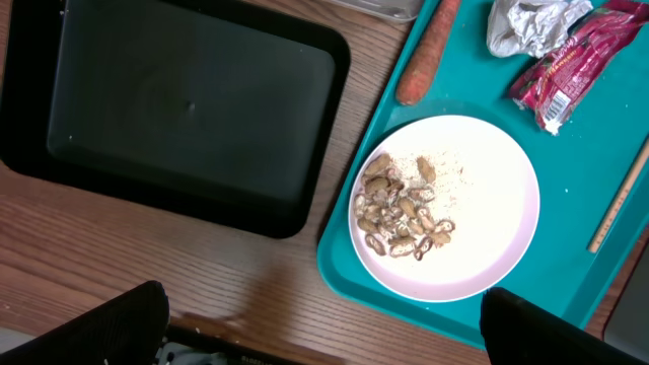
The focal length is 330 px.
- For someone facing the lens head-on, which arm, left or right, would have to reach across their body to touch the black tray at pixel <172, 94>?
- Left.
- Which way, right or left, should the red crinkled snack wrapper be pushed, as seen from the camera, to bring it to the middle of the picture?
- Left.
